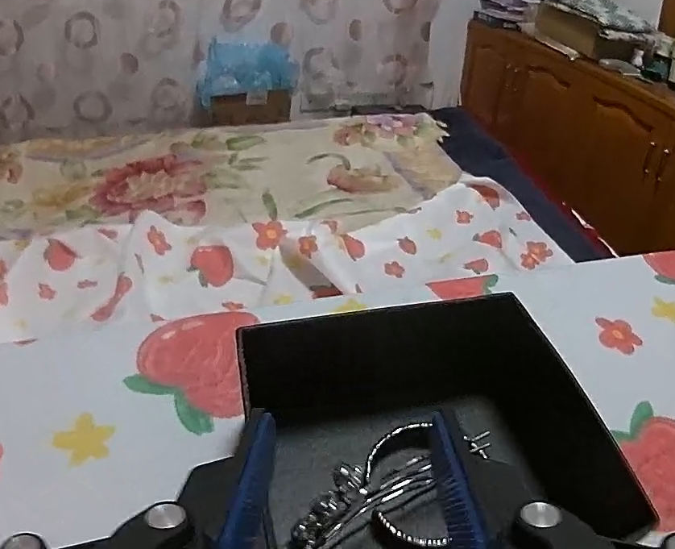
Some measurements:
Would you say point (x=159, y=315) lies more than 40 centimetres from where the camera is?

yes

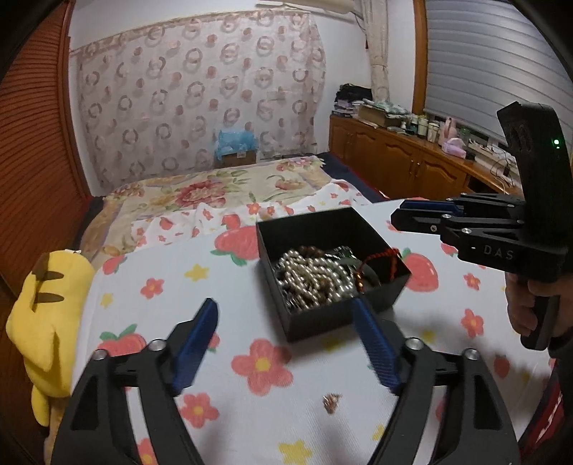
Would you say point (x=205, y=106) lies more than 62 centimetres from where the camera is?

yes

